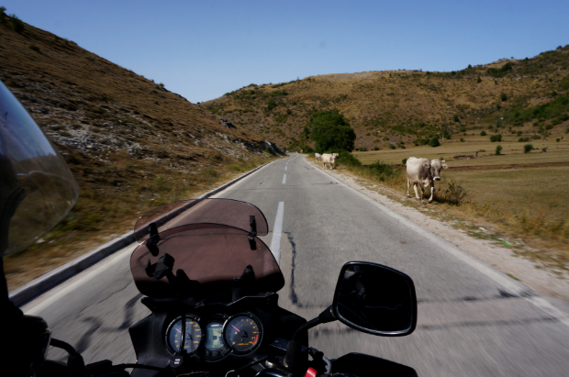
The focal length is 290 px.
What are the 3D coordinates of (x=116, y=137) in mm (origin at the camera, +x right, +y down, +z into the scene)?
(-10741, -3278, 18516)

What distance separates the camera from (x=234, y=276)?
7.21ft

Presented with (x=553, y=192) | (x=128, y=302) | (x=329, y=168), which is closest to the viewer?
(x=128, y=302)

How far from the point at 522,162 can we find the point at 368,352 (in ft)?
122

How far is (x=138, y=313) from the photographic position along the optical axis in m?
3.51

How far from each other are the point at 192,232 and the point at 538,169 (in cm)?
3277

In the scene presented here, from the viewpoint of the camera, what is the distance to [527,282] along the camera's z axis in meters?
3.98

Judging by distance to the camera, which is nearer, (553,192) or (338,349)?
(338,349)

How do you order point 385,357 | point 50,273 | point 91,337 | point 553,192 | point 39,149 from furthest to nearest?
point 553,192 → point 50,273 → point 91,337 → point 385,357 → point 39,149

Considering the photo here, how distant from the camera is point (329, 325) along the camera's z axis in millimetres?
3168

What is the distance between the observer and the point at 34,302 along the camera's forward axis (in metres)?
3.87

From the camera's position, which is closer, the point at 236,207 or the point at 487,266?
the point at 236,207

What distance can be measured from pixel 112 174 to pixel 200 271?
12.4 m

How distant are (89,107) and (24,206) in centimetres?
2357

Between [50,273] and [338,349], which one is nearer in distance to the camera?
[338,349]

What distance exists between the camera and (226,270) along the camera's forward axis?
87.0 inches

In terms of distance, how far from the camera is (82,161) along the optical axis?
1243cm

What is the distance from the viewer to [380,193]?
12445mm

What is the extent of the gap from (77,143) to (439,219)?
16.0 m

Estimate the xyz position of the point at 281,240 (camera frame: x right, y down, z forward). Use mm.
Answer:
(-69, 1128, 6262)

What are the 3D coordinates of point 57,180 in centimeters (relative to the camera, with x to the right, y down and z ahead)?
(-108, -4, 138)

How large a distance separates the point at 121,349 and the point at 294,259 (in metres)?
2.95

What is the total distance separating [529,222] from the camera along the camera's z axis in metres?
7.05
